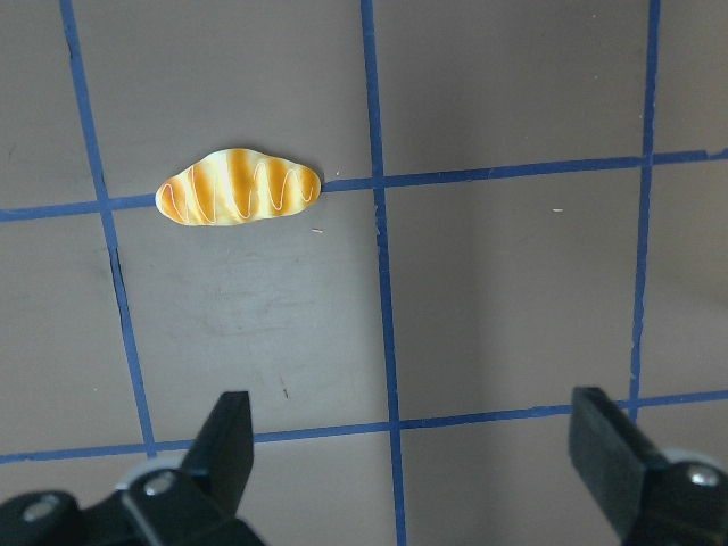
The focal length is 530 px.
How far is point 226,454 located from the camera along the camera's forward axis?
118 millimetres

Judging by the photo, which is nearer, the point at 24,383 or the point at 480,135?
the point at 480,135

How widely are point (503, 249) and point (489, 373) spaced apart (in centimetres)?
12.3

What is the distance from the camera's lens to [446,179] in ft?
1.54

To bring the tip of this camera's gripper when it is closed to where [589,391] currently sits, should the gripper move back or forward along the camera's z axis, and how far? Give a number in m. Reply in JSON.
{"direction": "back", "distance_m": 0.022}

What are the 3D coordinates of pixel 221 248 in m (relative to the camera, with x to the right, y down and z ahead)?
(-0.136, -0.020, 0.476)

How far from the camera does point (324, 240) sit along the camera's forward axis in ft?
1.57

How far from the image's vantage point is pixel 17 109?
0.44 metres

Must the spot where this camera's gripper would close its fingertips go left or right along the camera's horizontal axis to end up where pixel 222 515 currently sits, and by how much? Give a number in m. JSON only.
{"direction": "left", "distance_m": 0.036}

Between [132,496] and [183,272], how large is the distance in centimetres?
40.8

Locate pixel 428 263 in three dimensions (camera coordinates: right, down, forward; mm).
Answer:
(50, -7, 488)

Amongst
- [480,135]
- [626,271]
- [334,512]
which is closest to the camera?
[480,135]

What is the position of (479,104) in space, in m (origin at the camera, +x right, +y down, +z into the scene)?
(0.091, -0.143, 0.455)

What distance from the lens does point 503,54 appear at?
0.45 m

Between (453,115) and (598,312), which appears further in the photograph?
(598,312)

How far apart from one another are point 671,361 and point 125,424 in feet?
1.76

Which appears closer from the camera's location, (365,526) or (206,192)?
(206,192)

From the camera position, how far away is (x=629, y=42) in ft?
1.47

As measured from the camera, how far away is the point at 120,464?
526 mm

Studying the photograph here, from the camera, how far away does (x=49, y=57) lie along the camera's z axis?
0.43 meters

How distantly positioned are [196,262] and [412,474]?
0.985 feet

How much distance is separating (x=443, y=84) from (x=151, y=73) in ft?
0.79

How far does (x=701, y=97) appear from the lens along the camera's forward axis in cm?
46.0

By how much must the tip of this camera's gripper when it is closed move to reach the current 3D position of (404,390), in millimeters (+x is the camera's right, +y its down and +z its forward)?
(19, 78, 359)

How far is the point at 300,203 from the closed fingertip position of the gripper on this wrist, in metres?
0.31

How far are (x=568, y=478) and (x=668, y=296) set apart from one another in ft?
0.69

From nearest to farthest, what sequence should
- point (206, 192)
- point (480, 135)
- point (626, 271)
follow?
point (206, 192) → point (480, 135) → point (626, 271)
